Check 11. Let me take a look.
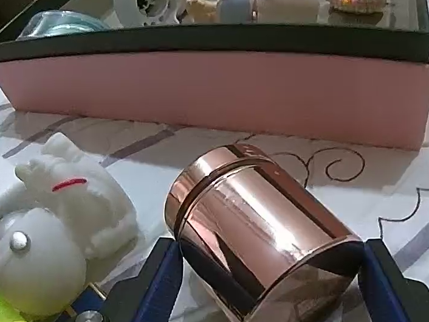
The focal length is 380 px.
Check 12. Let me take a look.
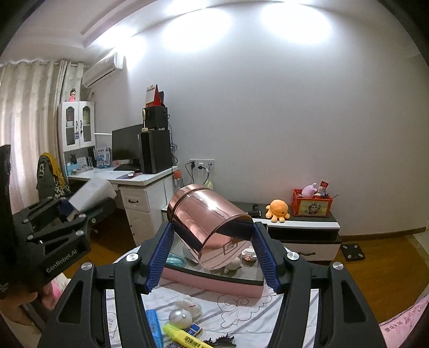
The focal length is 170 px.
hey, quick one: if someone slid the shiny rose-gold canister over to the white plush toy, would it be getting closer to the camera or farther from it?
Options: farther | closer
farther
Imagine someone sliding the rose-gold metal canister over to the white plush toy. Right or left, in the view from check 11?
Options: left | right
left
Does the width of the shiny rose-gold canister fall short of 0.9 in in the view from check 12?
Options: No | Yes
No
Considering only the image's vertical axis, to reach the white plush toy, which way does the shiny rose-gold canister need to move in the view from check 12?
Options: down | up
down
